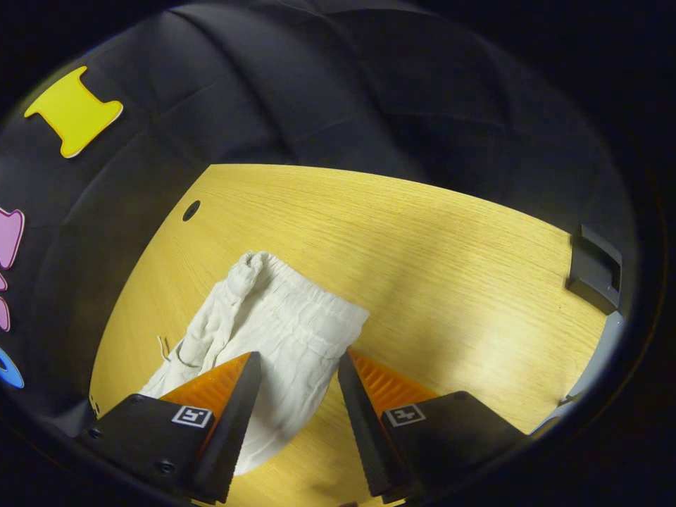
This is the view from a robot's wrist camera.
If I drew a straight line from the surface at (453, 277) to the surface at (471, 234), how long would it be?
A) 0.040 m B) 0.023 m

A

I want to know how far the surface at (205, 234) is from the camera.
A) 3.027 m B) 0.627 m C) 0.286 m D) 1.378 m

C

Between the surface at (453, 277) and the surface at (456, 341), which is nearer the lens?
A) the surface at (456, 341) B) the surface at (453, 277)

A

